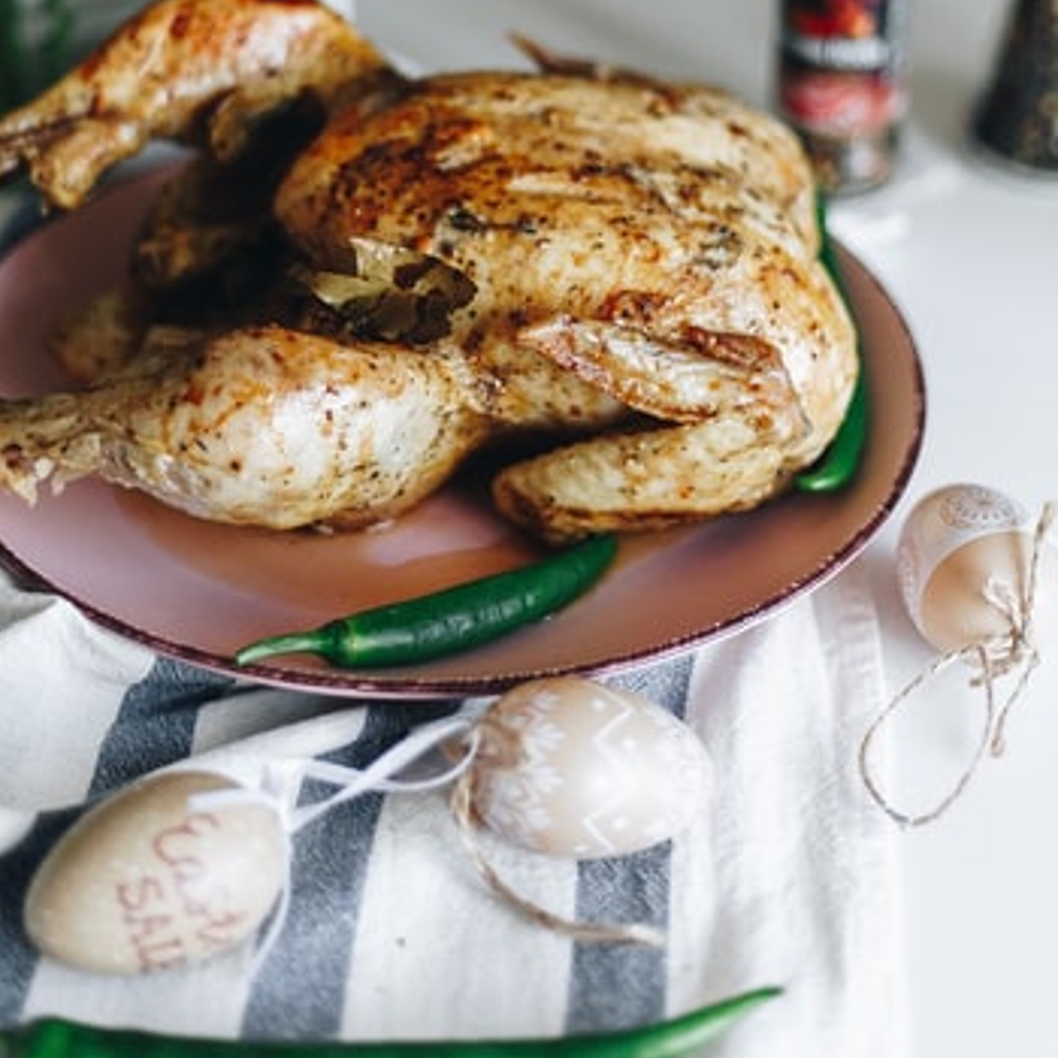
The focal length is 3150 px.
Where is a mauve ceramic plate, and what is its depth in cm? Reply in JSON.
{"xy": [418, 551], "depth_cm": 82.0}
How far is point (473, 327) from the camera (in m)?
0.806
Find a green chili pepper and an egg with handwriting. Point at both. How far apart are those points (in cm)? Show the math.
Green chili pepper: at (346, 1056), depth ≈ 69.1 cm
Egg with handwriting: at (158, 875), depth ≈ 70.8 cm
Gap in the image plane ≈ 5.6 cm
Depth gap = 70.8 − 69.1 = 1.7 cm
Total distance = √(gap in the image plane² + depth gap²) = √(5.6² + 1.7²) = 5.9 cm
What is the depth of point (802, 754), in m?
0.775
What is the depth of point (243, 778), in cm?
73.2
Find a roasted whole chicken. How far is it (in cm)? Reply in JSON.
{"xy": [409, 285], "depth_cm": 81.8}
